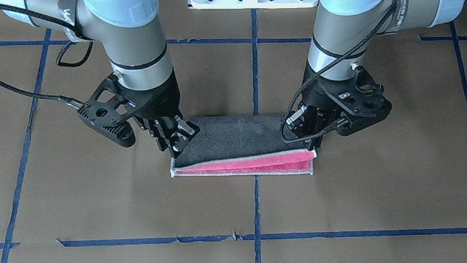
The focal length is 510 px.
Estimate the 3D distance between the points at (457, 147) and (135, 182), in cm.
57.1
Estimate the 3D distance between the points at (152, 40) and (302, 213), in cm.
37.9
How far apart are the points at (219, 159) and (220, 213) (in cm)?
9.3
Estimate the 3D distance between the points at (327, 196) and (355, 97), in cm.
23.1
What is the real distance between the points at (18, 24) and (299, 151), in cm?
60.6
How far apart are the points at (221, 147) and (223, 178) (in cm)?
5.6
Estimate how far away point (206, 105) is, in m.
0.932
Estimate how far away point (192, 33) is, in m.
0.994
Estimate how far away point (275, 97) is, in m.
0.943
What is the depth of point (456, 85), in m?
0.973
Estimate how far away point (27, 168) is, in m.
0.863
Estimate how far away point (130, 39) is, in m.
0.593
